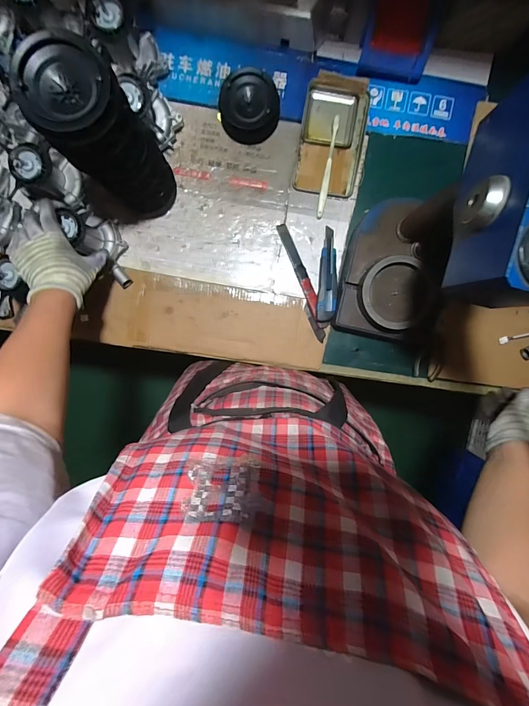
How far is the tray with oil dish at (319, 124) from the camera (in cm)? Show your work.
Opposite edges: (336, 73), (317, 194)
Real size across the view ≈ 22.9 cm
Size in pixels = √((336 − 317)² + (194 − 73)²) = 122 px
Focal length ≈ 320 px
Depth = focal length × real size ÷ size in pixels = 320 × 22.9 ÷ 122 = 60.1 cm
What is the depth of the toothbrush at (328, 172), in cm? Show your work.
Opposite edges: (338, 115), (318, 219)
Real size across the view ≈ 19.8 cm
Size in pixels = √((338 − 318)² + (219 − 115)²) = 106 px
Depth = focal length × real size ÷ size in pixels = 320 × 19.8 ÷ 106 = 59.8 cm
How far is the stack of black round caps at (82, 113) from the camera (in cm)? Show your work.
Opposite edges: (19, 44), (175, 200)
Real size across the view ≈ 32.6 cm
Size in pixels = √((175 − 19)² + (200 − 44)²) = 221 px
Depth = focal length × real size ÷ size in pixels = 320 × 32.6 ÷ 221 = 47.2 cm
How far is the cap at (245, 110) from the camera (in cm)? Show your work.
Opposite edges: (248, 67), (248, 145)
Real size across the view ≈ 14.0 cm
Size in pixels = 145 − 67 = 78 px
Depth = focal length × real size ÷ size in pixels = 320 × 14.0 ÷ 78 = 57.4 cm
